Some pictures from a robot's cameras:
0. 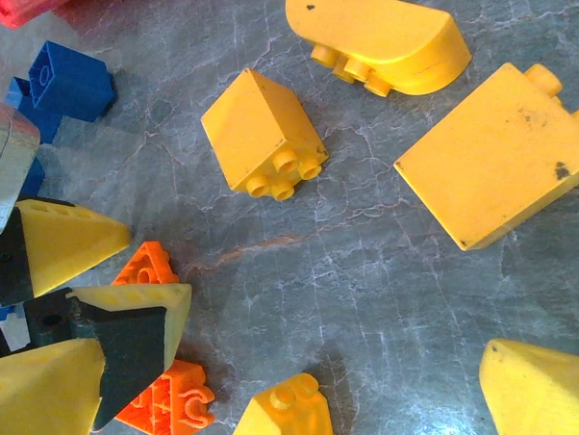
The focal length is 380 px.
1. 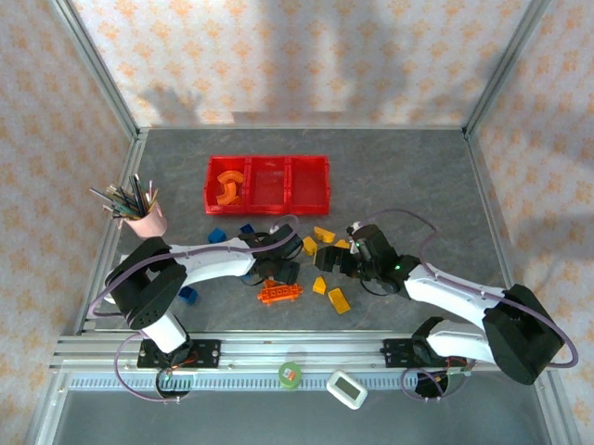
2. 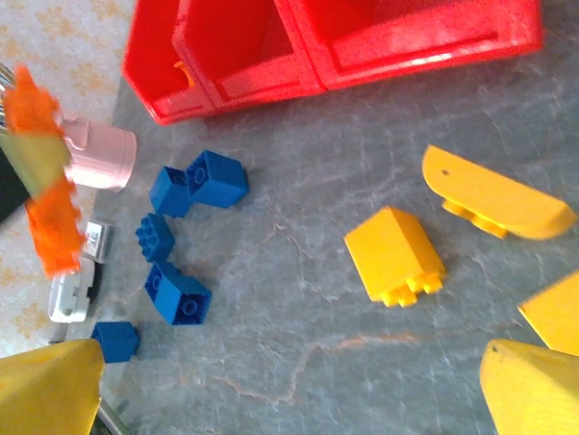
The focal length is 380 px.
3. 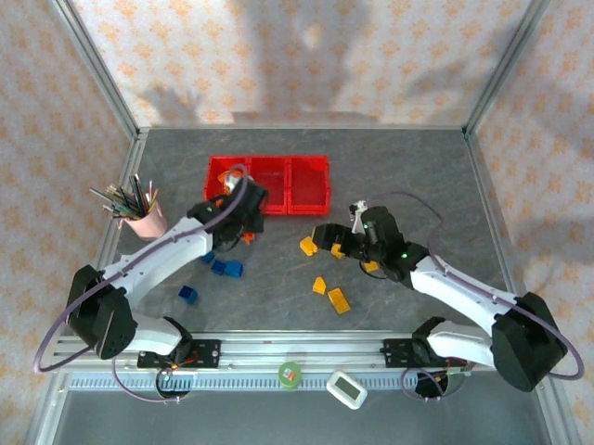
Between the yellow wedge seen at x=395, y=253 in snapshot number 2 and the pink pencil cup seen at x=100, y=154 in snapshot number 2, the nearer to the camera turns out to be the yellow wedge.
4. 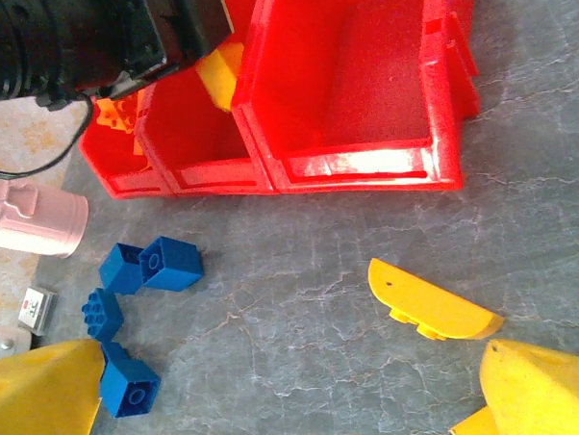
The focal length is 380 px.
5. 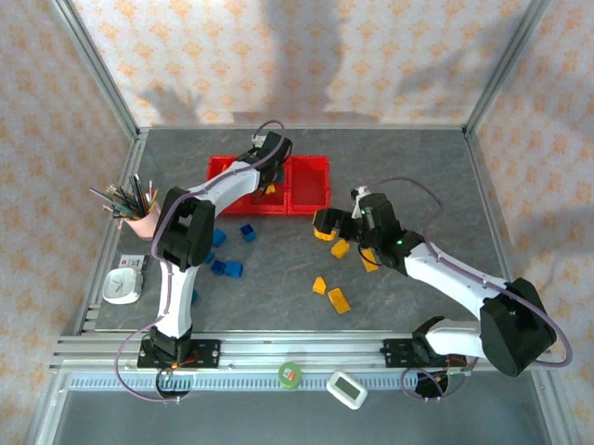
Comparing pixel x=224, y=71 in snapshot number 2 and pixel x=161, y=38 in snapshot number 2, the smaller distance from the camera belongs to pixel x=224, y=71 in snapshot number 2.
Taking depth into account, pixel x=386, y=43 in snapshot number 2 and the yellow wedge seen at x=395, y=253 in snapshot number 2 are 11.2 cm apart.
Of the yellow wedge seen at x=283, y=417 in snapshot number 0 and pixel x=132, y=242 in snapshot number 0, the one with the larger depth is pixel x=132, y=242 in snapshot number 0.
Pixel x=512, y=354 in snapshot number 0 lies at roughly 8.1 cm from the camera.
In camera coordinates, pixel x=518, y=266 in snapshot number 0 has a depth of 11.6 cm.
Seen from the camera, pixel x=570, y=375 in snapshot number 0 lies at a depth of 7.1 cm.
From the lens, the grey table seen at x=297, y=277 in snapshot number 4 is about 26.8 cm away.
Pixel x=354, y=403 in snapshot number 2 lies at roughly 22.2 cm from the camera.
